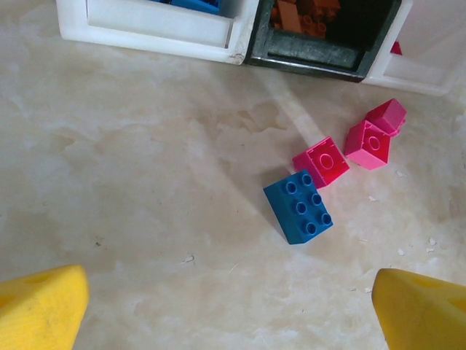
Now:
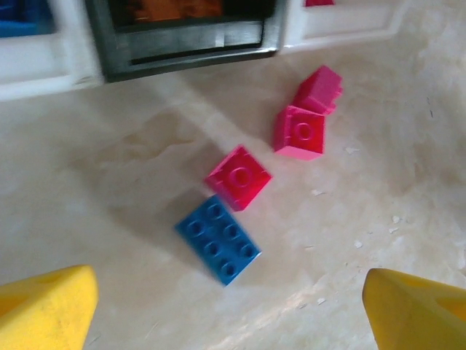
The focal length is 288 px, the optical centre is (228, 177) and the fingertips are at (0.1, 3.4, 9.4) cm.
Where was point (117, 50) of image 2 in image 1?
[262, 42]
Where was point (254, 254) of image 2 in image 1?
[329, 223]
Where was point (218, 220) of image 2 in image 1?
[306, 187]
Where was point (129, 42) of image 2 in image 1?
[271, 38]
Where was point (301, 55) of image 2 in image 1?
[373, 90]
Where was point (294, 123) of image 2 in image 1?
[367, 135]
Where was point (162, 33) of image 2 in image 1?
[293, 40]
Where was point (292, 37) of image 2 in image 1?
[376, 71]
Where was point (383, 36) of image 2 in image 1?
[436, 92]
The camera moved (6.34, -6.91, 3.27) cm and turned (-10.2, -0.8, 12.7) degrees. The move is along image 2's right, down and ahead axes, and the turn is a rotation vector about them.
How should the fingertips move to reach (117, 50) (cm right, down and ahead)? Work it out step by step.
Same point in image 1: (262, 42)
Lens distortion: small
Corrected for the turn = (262, 42) rotated by (10.2, 0.8, -12.7) degrees = (230, -32)
Disparity in x = 230 - 117 = 113 px
Pixels from centre = 230 - 228 = 2 px
Depth = (focal length · move right - pixels from centre · move ahead) / disparity = (288 · 6.34 - 2 · 3.27) / 113 = (1825.92 - 6.54) / 113 = 1819.38 / 113 = 16.1 cm
Right of the camera = (x - centre x) · depth / focal length = (117 - 228) · 16.1 / 288 = -6.2 cm
Down from the camera = (y - centre y) · depth / focal length = (50 - 177) · 16.1 / 288 = -7.1 cm
Offset = (right, down, depth) - fingertips = (-6.2, -7.1, 16.1) - (0.1, 3.4, 9.4) = (-6.3, -10.5, 6.7) cm
Would closing now pinch that exact spot? no
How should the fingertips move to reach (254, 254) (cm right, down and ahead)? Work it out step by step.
Same point in image 1: (329, 223)
Lens distortion: small
Corrected for the turn = (329, 223) rotated by (10.2, 0.8, -12.7) degrees = (335, 148)
Disparity in y = 148 - 254 = -106 px
Pixels from centre = 148 - 177 = -29 px
Depth = (focal length · move down - pixels from centre · move ahead) / disparity = (288 · (-6.91) - (-29) · 3.27) / (-106) = (-1990.08 - (-94.83)) / (-106) = -1895.25 / (-106) = 17.9 cm
Right of the camera = (x - centre x) · depth / focal length = (254 - 228) · 17.9 / 288 = 1.6 cm
Down from the camera = (y - centre y) · depth / focal length = (254 - 177) · 17.9 / 288 = 4.8 cm
Offset = (right, down, depth) - fingertips = (1.6, 4.8, 17.9) - (0.1, 3.4, 9.4) = (1.5, 1.4, 8.5) cm
Would closing now pinch that exact spot? no
